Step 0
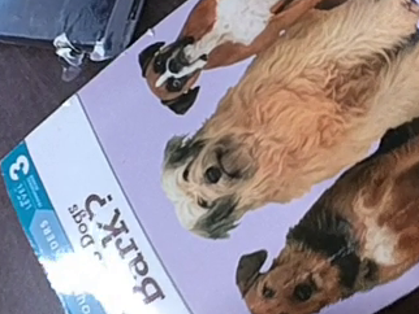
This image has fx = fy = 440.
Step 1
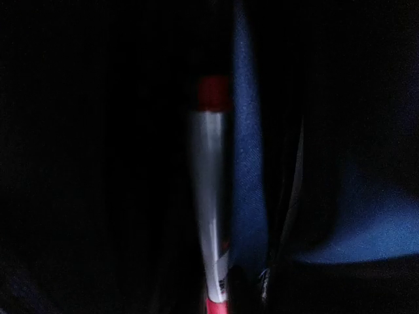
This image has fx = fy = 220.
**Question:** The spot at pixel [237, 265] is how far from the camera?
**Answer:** about 3.2 inches

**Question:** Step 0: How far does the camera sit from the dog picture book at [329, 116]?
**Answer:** about 6.5 inches

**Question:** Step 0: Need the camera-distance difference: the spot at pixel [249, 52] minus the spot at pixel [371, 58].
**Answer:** about 1.0 inches

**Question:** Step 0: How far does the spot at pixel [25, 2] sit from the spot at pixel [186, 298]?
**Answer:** about 7.4 inches

